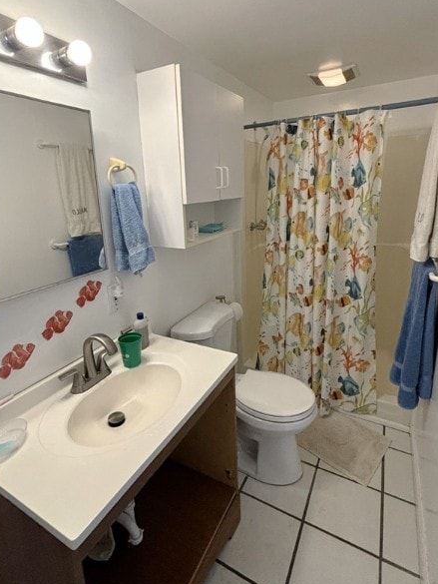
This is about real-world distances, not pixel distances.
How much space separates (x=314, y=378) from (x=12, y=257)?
6.36 feet

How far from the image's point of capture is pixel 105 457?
0.85 m

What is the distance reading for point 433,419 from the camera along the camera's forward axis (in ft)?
4.58

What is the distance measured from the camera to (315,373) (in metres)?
2.19

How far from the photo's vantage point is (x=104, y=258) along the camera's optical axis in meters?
1.20

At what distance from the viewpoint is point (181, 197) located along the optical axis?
1.27 m

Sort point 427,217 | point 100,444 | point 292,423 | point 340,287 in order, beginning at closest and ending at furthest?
1. point 100,444
2. point 427,217
3. point 292,423
4. point 340,287

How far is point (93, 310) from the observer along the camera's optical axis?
3.97 ft

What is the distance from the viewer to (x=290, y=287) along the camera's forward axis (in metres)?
2.12

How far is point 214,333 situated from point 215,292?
41 centimetres

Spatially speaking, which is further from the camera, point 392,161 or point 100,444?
point 392,161

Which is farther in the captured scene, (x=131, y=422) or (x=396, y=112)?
(x=396, y=112)

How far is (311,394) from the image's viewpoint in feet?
5.56

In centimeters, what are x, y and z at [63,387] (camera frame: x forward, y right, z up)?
(112, -55, -33)

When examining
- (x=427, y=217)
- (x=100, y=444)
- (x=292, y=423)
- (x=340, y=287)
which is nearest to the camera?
(x=100, y=444)

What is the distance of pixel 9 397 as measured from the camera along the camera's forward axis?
3.22 ft

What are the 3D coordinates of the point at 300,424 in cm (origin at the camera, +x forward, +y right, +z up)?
(158, 40, -63)

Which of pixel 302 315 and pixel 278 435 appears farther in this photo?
pixel 302 315

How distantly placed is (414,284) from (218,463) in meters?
1.20

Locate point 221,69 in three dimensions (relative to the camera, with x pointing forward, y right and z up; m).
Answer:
(1.71, 0.02, 1.34)

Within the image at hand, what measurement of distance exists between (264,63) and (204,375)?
170cm

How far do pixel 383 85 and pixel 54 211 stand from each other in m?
2.33

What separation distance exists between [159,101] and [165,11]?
14.6 inches
